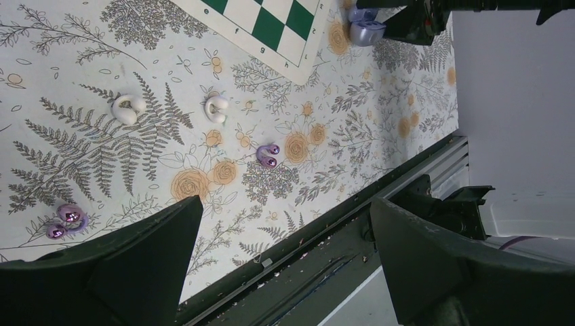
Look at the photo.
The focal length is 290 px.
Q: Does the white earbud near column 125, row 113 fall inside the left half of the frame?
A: yes
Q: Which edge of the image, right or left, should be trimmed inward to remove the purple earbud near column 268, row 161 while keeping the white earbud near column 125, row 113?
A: right
